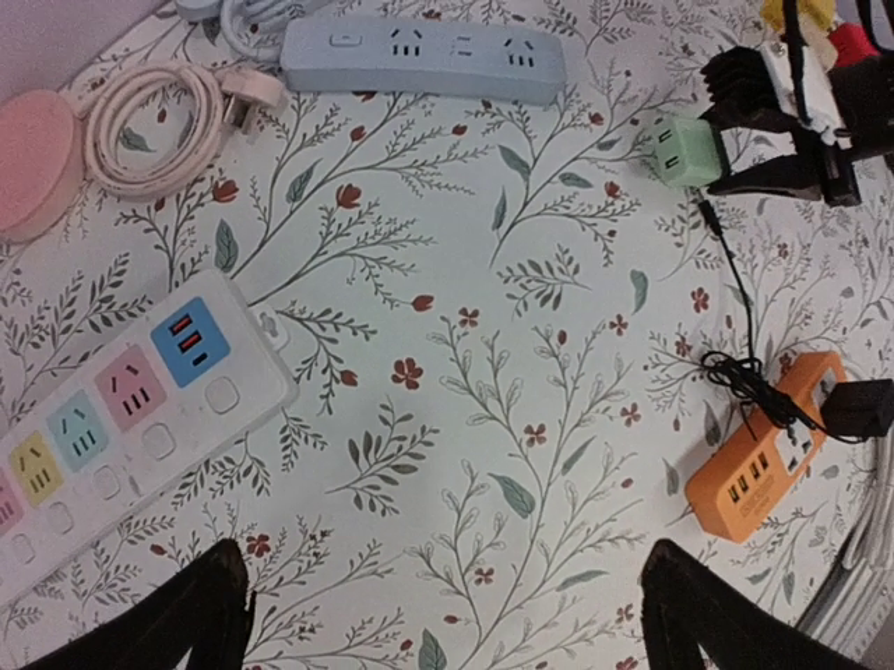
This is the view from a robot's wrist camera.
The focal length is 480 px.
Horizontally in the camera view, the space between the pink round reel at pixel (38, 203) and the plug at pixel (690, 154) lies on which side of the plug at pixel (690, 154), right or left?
left
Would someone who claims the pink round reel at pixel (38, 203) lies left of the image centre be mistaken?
no
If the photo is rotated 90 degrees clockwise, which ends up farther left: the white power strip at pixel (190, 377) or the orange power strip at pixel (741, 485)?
the orange power strip
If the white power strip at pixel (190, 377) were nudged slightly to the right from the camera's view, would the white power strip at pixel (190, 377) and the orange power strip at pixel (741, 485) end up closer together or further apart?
closer together
